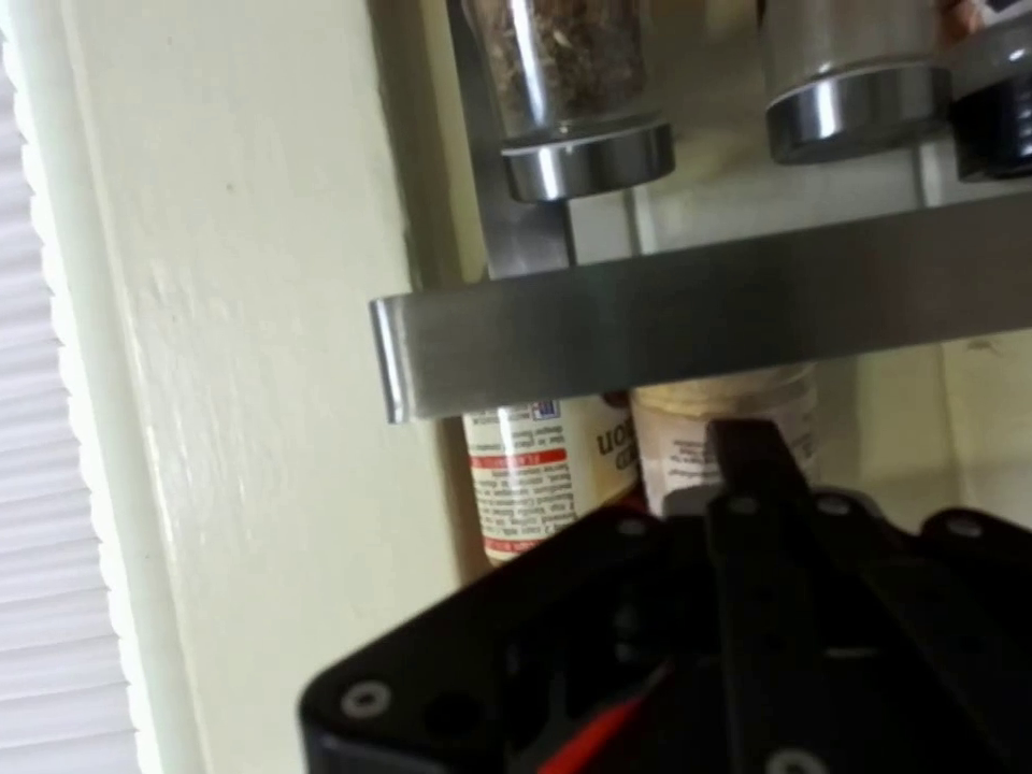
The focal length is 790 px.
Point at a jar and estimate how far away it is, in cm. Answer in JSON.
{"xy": [849, 52], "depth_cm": 18.3}
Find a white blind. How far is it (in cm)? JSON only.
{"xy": [13, 678], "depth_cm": 34.2}
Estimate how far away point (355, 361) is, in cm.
21.6
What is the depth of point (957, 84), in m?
0.192
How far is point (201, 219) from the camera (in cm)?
21.7
